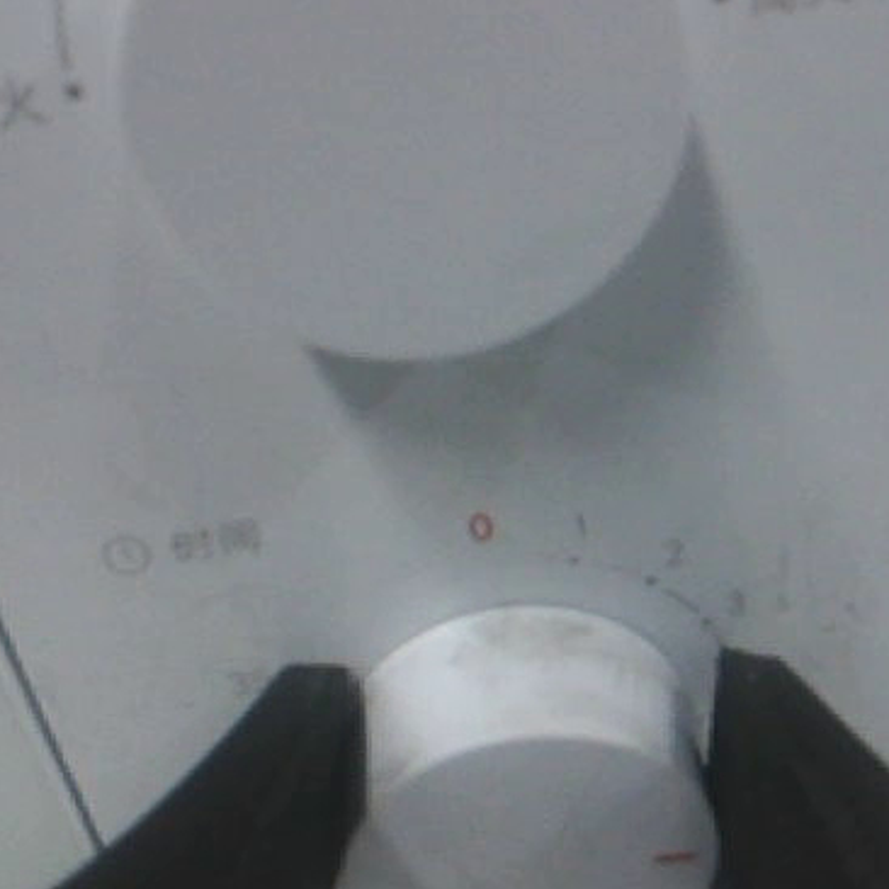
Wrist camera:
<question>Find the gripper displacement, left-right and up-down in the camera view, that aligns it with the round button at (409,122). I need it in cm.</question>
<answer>left: 0.8cm, up: 6.3cm</answer>
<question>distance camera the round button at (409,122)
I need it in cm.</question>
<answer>7.9cm</answer>
